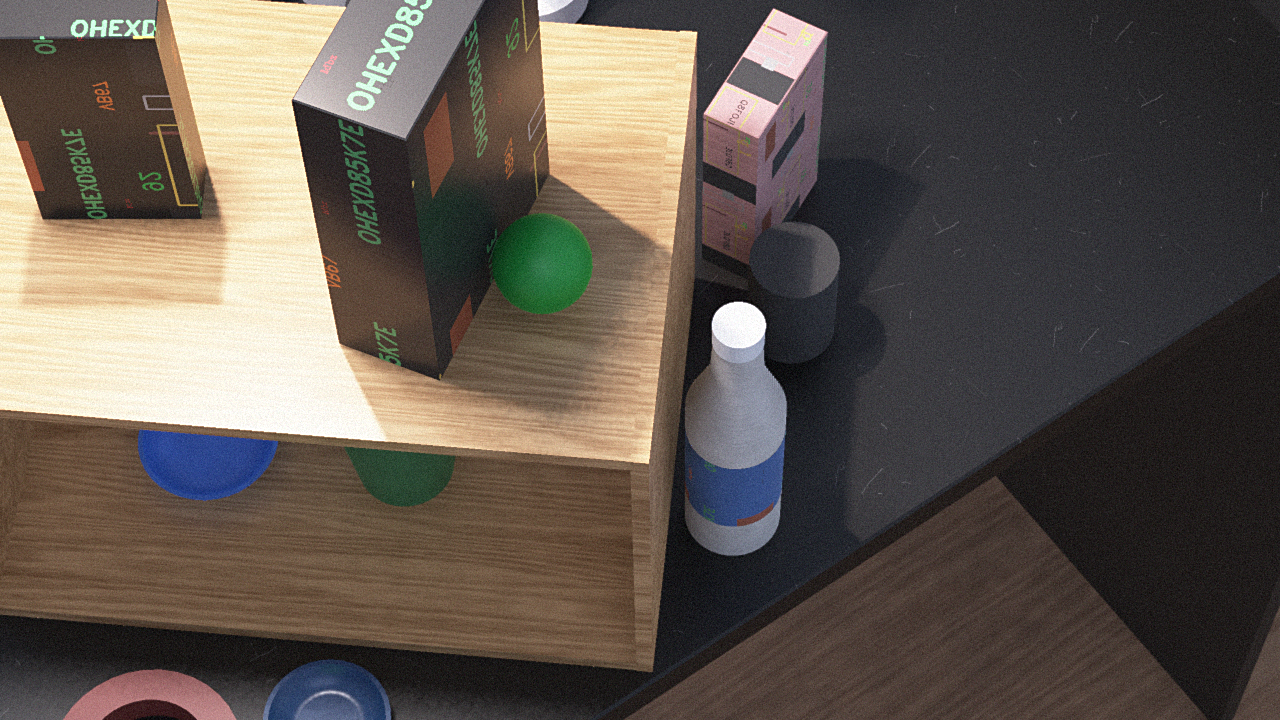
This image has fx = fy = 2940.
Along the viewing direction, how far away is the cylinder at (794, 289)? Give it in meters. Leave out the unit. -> 1.84
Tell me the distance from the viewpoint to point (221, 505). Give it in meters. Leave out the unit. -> 1.85
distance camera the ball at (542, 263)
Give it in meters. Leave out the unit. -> 1.57
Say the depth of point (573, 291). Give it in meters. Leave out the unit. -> 1.58
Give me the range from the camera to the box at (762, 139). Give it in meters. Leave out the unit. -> 1.81
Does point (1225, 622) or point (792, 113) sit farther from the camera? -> point (1225, 622)
